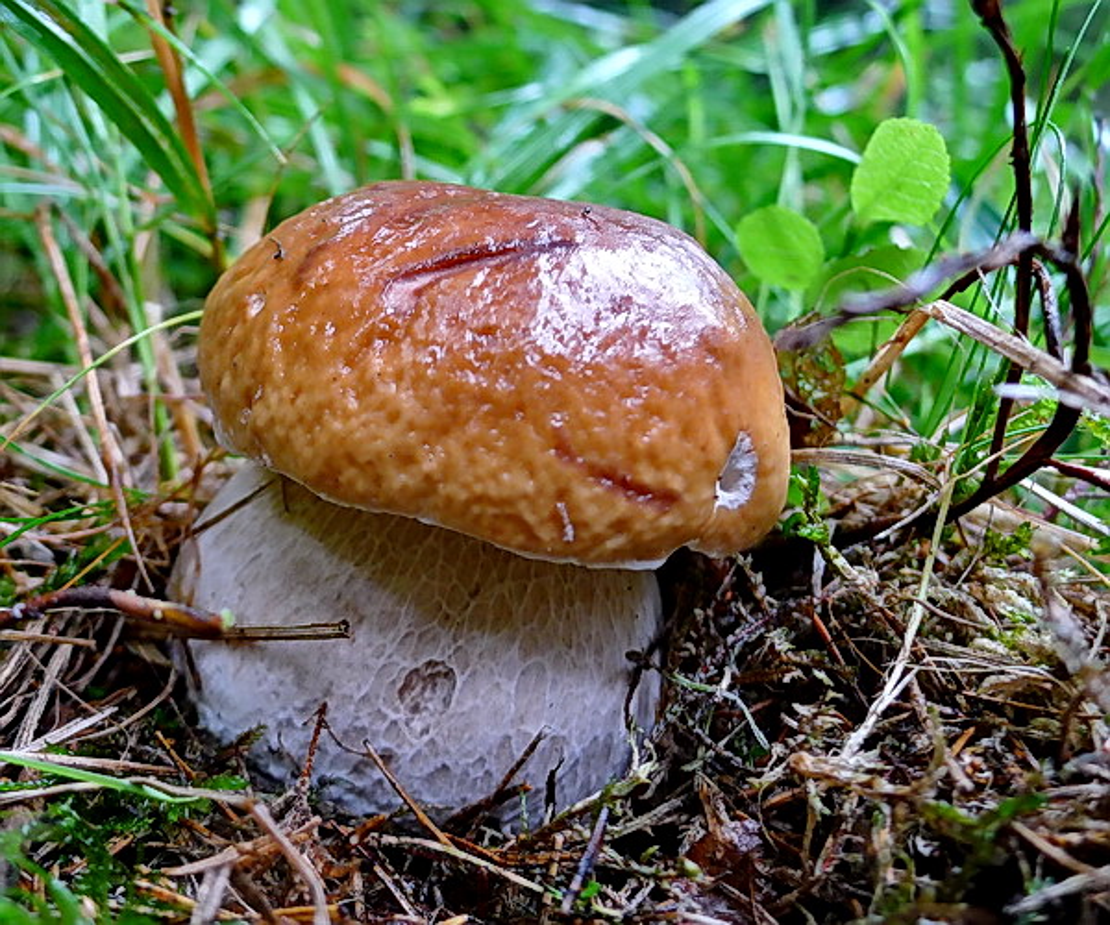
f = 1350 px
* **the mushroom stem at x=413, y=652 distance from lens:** 22.3 centimeters
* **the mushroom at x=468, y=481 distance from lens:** 19.5 centimeters
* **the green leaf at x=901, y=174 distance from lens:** 25.0 centimeters
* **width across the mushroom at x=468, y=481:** 9.9 centimeters
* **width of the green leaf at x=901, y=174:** 1.6 centimeters
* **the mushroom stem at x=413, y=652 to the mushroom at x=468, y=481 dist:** 4.1 centimeters
